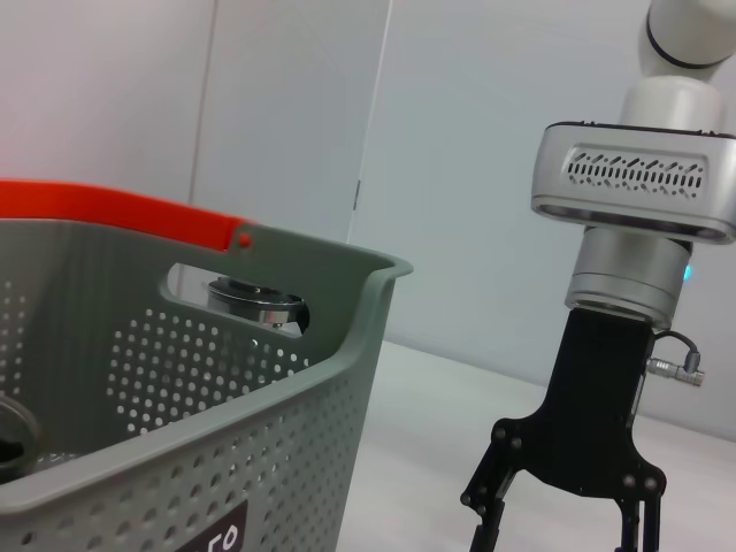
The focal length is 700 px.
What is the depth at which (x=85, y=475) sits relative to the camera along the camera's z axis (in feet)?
0.575

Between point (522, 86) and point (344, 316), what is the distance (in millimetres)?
534

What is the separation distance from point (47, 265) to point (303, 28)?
0.399 meters

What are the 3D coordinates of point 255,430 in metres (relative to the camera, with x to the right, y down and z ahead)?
(-0.038, 0.054, 0.253)

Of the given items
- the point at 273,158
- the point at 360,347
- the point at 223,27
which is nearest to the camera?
the point at 360,347

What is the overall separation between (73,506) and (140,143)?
43.4cm

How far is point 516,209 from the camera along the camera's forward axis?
85.7 cm

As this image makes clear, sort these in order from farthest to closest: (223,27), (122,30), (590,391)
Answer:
(223,27), (122,30), (590,391)

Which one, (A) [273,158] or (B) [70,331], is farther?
(A) [273,158]

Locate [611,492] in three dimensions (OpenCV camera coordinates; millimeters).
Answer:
(127, 108, 359)

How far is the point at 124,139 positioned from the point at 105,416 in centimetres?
21.6

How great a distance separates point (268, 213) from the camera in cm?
75.1

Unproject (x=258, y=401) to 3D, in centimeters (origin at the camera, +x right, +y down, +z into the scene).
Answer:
(-3.5, 4.2, 24.2)

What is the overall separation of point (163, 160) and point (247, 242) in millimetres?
198

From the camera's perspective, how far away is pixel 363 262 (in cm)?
39.7

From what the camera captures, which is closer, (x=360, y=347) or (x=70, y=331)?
(x=360, y=347)

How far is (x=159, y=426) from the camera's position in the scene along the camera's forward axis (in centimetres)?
46.9

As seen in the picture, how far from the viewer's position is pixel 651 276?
360 mm

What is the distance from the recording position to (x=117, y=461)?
0.604 ft

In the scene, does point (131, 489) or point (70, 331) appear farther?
point (70, 331)

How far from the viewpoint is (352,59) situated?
83.3 cm

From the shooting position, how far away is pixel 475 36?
846 mm

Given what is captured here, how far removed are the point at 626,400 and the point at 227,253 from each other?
0.248m
